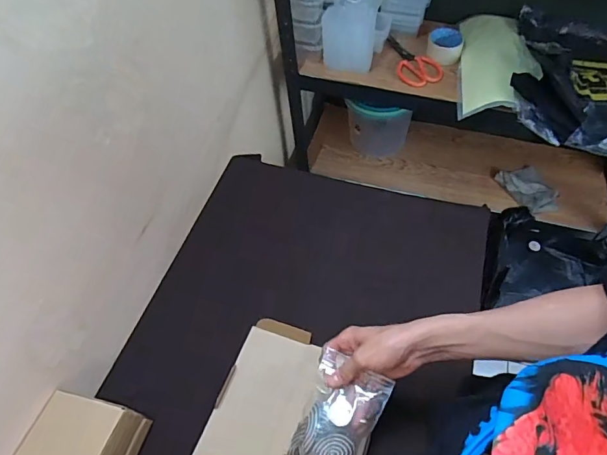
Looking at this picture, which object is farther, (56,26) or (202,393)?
(202,393)

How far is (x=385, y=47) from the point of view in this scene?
40.61 inches

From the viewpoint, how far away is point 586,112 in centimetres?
81.5

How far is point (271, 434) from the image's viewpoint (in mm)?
670

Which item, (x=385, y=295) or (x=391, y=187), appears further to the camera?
(x=391, y=187)

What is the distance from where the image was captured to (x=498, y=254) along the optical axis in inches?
40.76

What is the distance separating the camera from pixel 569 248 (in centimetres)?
111.9

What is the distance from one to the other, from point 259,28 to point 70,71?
52.6 cm

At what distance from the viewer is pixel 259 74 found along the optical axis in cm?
103.7

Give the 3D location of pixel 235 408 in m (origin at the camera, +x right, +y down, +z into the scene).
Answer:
(-0.095, 0.264, 0.687)

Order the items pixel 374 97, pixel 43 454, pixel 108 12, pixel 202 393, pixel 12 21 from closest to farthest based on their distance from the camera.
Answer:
pixel 12 21 < pixel 108 12 < pixel 43 454 < pixel 202 393 < pixel 374 97

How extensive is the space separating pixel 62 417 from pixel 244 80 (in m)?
0.733

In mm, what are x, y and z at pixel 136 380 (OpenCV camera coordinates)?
(-251, 233, 739)

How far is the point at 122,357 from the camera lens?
29.17 inches

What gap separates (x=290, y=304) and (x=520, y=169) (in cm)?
87.5

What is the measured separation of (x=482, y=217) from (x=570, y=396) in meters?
0.563

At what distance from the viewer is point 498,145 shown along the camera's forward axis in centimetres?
131.4

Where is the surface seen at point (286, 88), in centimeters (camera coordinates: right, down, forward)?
(-3.9, -35.0, 109.5)

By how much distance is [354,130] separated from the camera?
1.282 m

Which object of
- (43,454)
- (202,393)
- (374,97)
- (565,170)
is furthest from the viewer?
(565,170)

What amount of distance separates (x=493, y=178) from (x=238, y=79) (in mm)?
773

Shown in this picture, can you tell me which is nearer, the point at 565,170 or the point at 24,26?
the point at 24,26

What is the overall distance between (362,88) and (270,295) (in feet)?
1.681
